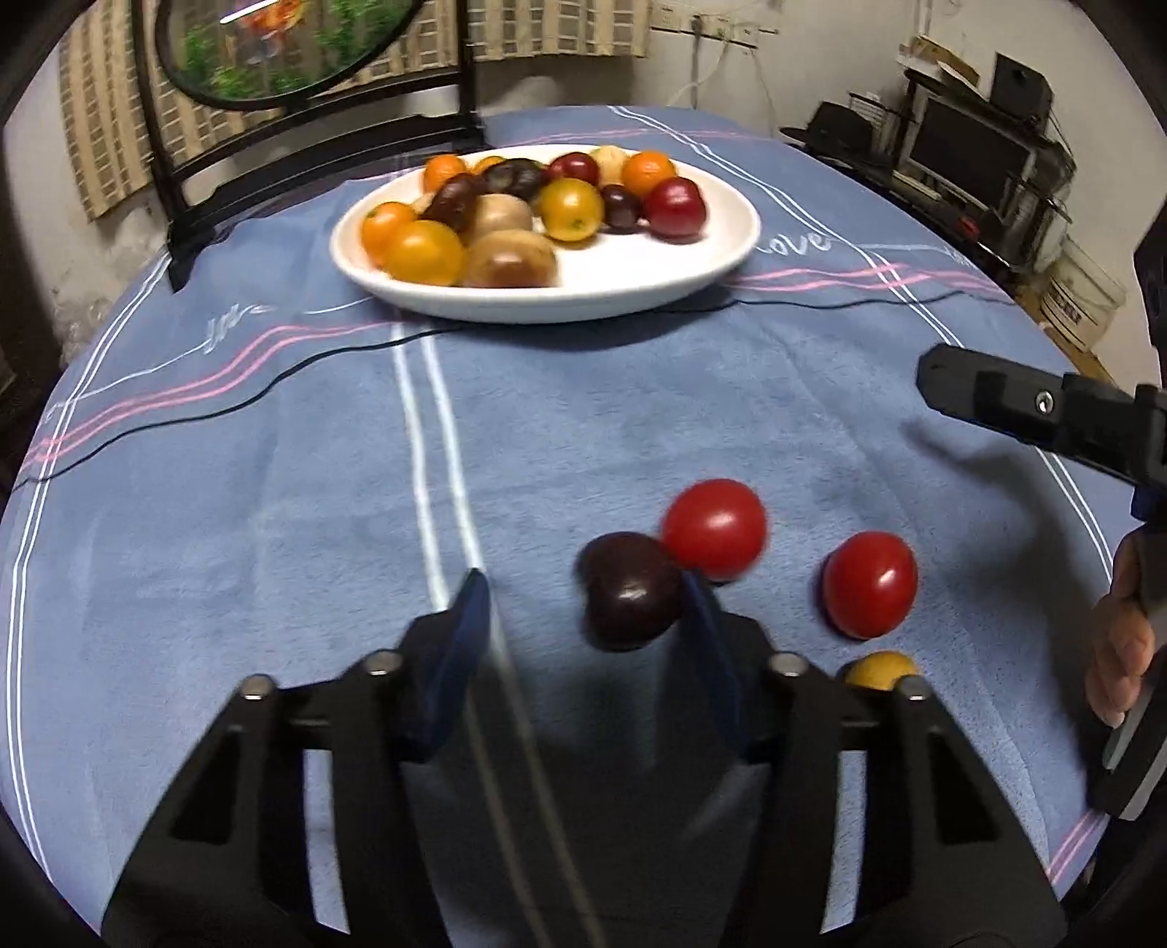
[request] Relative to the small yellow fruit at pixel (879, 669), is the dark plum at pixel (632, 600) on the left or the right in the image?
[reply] left
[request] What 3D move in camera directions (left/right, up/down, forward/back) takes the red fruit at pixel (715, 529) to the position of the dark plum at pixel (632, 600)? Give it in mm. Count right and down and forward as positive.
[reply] (-23, 16, -9)
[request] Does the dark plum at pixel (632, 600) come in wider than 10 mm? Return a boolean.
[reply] true
